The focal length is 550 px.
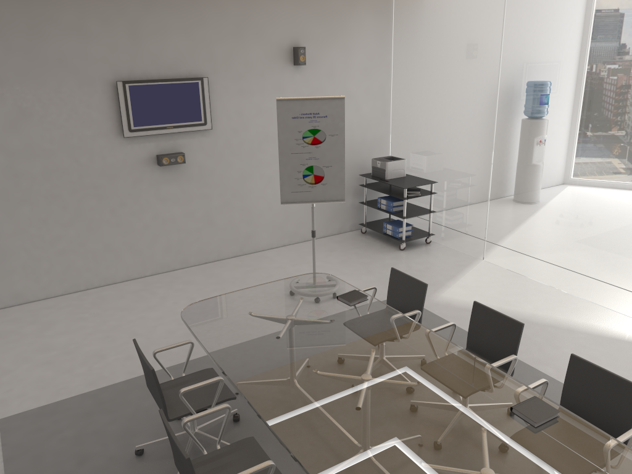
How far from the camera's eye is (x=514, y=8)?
5.76 metres

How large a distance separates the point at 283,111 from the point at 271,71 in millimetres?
1613

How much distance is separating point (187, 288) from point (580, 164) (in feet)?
14.3

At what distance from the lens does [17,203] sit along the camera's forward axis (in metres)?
5.59

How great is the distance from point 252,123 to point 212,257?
5.75ft

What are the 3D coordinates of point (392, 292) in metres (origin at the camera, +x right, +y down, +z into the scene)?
(0.63, 0.46, 4.52)

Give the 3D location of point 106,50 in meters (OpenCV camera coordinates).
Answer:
(-2.16, -1.92, 5.64)

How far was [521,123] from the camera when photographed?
5.95 metres

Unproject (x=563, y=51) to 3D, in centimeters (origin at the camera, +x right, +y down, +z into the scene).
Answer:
(244, -182, 538)

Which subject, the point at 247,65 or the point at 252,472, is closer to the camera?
the point at 252,472

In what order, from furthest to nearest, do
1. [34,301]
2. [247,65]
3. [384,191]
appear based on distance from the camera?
[384,191]
[247,65]
[34,301]

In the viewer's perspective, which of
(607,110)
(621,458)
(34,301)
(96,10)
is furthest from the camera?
(34,301)

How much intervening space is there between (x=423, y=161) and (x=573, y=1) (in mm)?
2686

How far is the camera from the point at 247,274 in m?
6.53

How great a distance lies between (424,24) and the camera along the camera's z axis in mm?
6906

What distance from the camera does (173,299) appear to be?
590 centimetres

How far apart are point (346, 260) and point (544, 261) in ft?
7.52

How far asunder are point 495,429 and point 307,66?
5.31 metres

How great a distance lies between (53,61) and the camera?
213 inches

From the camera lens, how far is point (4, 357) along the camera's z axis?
15.9ft

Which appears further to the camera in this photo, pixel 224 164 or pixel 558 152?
pixel 224 164

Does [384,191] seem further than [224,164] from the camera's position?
Yes

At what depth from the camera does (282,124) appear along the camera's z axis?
5.32 m
